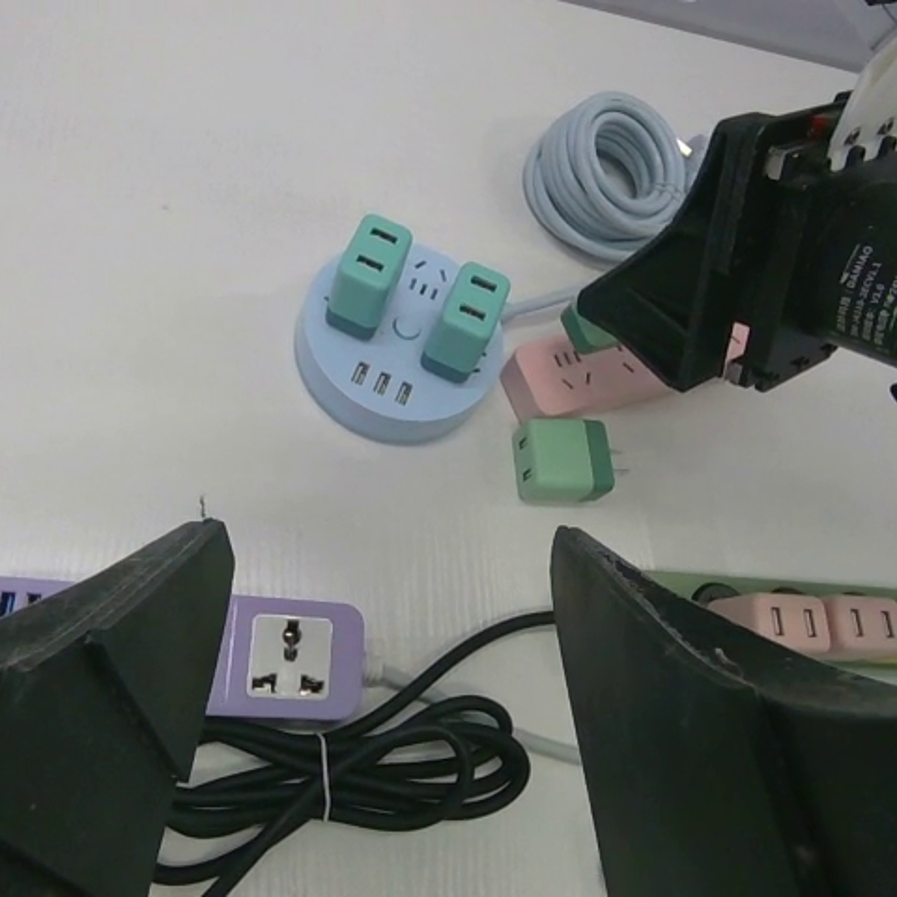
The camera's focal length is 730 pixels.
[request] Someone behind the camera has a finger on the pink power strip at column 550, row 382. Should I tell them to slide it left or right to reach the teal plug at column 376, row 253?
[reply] left
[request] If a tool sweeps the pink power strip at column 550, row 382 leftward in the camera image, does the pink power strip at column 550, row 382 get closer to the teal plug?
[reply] yes
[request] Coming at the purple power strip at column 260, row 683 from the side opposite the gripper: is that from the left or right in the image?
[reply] left
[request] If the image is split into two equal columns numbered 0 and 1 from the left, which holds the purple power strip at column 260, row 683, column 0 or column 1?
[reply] column 0
